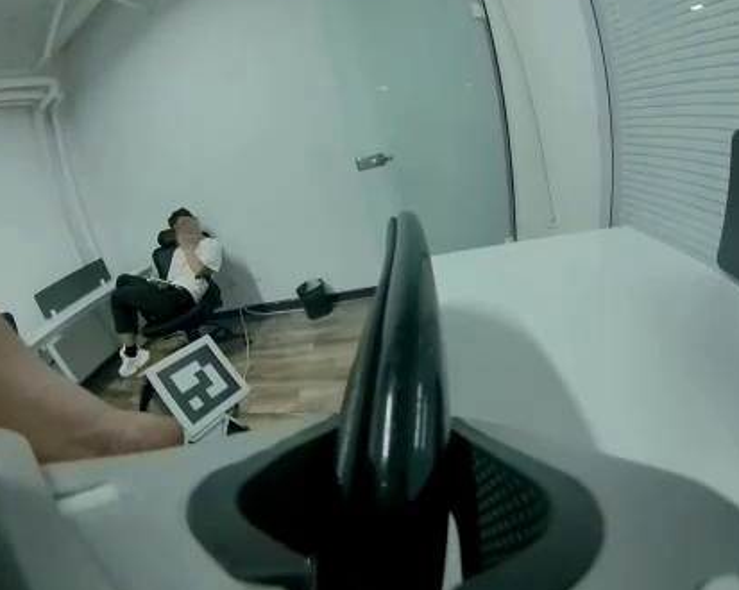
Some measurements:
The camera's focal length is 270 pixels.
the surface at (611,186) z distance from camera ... 2 feet
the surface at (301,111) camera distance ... 5 feet
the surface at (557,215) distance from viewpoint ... 5 feet
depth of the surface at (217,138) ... 6 feet
